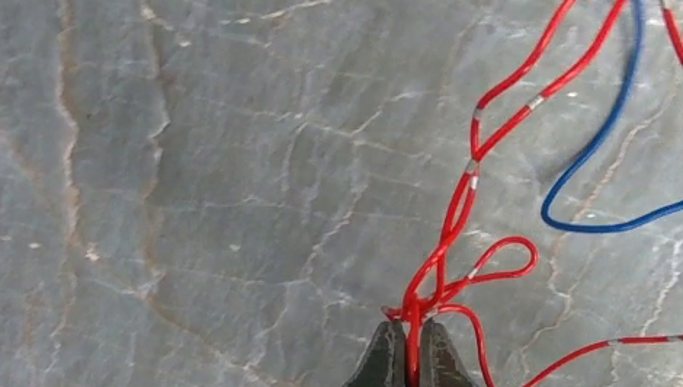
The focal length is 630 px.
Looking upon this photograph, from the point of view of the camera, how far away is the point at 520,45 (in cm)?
15.2

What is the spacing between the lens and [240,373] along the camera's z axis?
0.590ft

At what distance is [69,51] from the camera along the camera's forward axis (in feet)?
0.521

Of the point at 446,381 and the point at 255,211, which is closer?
the point at 446,381

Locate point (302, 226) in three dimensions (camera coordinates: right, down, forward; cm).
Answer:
(-1.0, 0.9, 16.7)

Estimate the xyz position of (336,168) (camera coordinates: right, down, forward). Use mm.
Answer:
(-1, -6, 163)

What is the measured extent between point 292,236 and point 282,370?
0.134 feet

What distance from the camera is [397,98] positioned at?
0.515 ft

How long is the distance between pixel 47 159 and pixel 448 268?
0.105 metres

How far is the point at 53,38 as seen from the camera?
158 millimetres

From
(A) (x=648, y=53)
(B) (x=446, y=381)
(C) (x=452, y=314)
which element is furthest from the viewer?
(C) (x=452, y=314)

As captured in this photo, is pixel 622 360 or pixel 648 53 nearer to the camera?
pixel 648 53

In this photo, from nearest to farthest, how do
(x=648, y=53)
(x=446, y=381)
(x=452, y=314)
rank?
(x=446, y=381), (x=648, y=53), (x=452, y=314)

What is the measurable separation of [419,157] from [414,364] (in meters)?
0.064

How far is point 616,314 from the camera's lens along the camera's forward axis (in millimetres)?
170

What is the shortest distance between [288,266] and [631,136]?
97 mm

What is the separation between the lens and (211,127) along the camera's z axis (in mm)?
162

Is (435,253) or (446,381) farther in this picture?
(435,253)

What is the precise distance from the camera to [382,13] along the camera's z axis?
0.152m

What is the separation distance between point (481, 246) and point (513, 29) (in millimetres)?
56

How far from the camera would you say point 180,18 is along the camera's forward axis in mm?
155

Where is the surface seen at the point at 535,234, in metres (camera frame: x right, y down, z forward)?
(0.053, 0.011, 0.164)

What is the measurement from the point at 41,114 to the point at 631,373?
174mm
